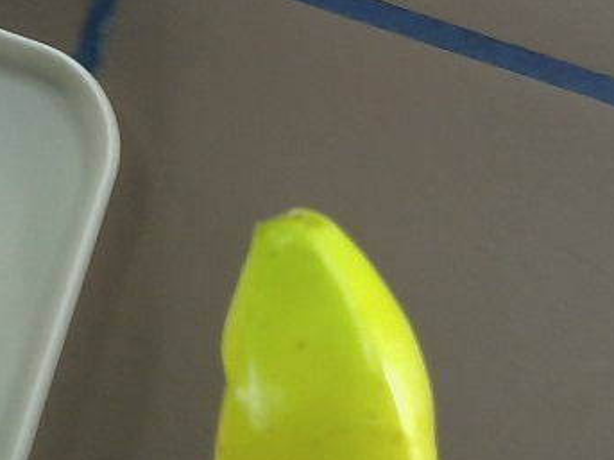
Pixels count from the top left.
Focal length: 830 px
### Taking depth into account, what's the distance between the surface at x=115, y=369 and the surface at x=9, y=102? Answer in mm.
Roughly 96 mm.

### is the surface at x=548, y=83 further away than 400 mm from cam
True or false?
false

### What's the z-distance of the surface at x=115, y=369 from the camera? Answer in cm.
Depth: 28.0 cm.

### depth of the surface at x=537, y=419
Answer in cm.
About 29.3 cm from the camera.

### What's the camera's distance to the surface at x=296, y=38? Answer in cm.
28.5 cm, roughly.

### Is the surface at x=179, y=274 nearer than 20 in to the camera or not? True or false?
true

